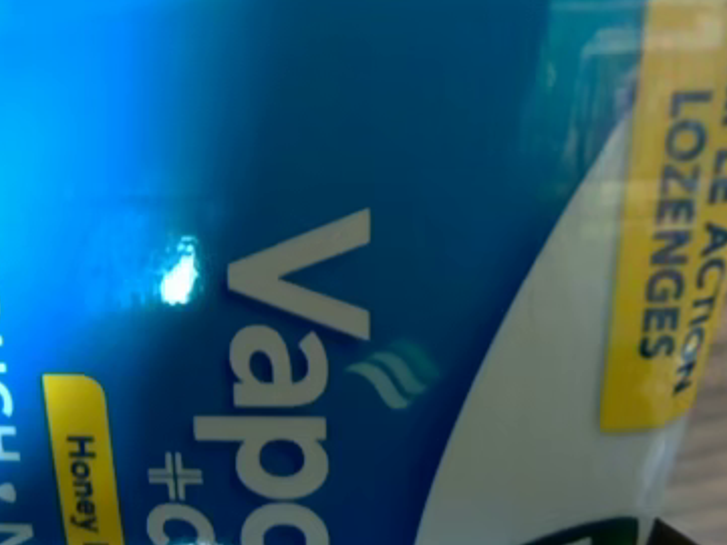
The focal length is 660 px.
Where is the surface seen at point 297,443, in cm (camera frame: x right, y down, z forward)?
(-0.6, 1.5, 5.9)

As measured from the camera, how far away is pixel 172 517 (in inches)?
2.39

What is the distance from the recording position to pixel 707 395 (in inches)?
4.23

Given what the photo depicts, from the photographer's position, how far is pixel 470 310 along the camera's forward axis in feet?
0.182

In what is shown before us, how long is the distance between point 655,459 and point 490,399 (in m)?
0.016

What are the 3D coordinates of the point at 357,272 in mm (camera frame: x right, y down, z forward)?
(-1, 0, 54)

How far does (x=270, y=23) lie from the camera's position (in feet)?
0.154

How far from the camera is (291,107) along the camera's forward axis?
49 mm

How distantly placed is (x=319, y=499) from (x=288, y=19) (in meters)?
0.042

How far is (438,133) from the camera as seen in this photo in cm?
5.0

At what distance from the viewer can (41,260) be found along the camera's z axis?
5.2cm

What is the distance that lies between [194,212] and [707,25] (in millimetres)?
40

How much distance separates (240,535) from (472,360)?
2.8 centimetres

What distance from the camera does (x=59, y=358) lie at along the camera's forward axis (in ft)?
0.179

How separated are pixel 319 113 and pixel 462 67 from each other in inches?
0.43

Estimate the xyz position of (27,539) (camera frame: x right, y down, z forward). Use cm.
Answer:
(-3.3, 2.6, 6.1)

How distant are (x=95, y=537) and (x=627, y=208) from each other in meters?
0.056

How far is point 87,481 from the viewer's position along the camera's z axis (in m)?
0.059
